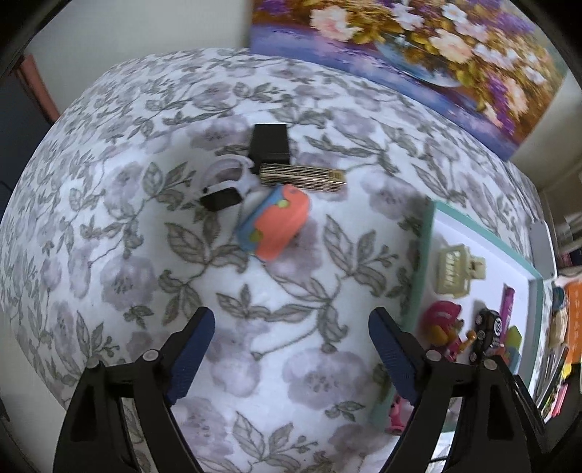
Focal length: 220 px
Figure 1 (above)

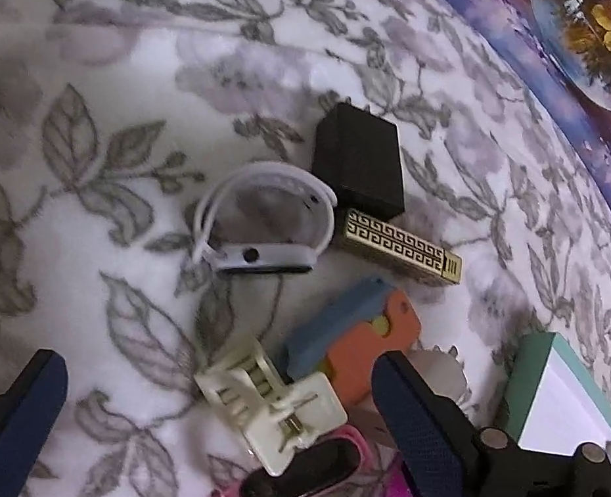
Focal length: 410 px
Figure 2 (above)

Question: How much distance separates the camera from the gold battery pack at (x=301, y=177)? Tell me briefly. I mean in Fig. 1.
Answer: About 19.3 centimetres from the camera.

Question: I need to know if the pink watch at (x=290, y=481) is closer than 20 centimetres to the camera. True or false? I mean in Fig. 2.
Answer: True

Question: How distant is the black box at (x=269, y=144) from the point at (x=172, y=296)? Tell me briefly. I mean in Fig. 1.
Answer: Estimated: 16.2 centimetres.

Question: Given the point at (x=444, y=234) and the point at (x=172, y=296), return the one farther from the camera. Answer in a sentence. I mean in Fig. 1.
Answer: My answer is the point at (x=444, y=234).

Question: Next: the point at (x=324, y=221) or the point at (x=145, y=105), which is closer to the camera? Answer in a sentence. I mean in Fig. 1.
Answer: The point at (x=324, y=221) is in front.

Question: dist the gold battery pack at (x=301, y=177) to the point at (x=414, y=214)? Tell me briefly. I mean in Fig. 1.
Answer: roughly 12.7 centimetres

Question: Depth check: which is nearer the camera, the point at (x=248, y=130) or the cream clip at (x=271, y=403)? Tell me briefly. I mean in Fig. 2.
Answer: the cream clip at (x=271, y=403)

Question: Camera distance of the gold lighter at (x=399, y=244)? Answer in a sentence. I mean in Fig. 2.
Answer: It's roughly 19.0 centimetres from the lens.

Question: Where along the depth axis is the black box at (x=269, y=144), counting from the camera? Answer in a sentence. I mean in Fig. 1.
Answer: I'd say 19.1 centimetres.

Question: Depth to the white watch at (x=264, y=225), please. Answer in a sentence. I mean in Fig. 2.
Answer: It's roughly 18.0 centimetres from the lens.

